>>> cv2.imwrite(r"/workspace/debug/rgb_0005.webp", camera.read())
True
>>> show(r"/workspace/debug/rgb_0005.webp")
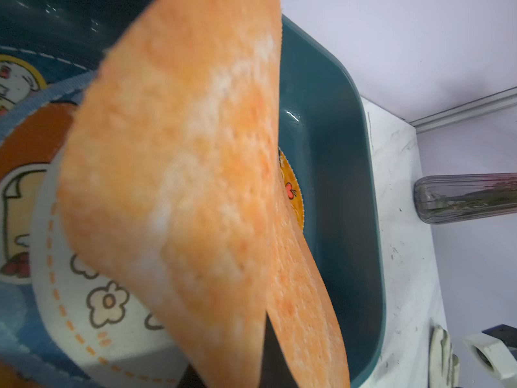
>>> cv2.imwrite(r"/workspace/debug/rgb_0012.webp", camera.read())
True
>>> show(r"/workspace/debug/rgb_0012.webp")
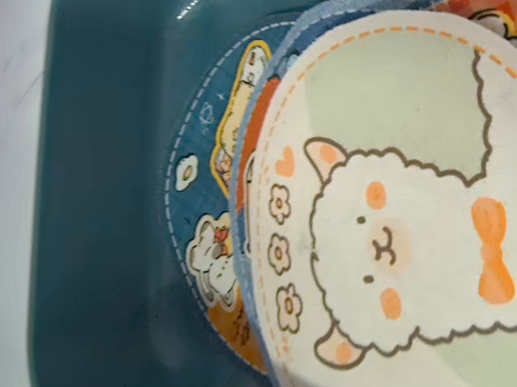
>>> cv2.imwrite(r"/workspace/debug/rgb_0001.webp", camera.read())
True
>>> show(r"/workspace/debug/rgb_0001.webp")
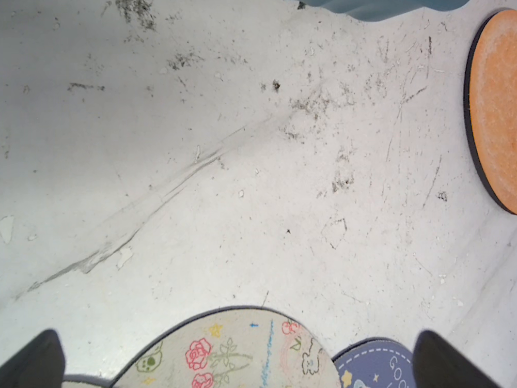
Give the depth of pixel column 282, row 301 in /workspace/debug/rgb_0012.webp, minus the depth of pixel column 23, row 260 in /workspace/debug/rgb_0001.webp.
8.6cm
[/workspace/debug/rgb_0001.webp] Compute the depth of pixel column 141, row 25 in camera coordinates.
approx. 18.3cm
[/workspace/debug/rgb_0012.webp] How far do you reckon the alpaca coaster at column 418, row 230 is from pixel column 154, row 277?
approx. 20.4cm
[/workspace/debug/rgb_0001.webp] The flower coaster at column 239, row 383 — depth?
approx. 22.5cm
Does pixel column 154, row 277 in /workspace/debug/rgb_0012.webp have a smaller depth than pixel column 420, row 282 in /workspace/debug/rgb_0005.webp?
yes
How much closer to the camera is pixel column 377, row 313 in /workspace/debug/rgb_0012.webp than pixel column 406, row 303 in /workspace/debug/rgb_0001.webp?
10.1cm
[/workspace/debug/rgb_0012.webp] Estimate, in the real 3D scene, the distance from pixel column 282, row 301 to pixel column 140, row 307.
approx. 12.9cm
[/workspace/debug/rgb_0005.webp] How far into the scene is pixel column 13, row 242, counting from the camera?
approx. 9.2cm
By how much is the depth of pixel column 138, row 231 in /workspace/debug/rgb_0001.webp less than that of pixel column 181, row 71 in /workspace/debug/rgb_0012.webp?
15.7cm
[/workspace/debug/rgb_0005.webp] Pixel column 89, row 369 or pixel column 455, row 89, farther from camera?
pixel column 455, row 89
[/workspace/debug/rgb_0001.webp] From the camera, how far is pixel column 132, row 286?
approx. 18.9cm
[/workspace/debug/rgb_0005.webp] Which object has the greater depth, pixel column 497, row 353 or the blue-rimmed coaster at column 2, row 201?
pixel column 497, row 353
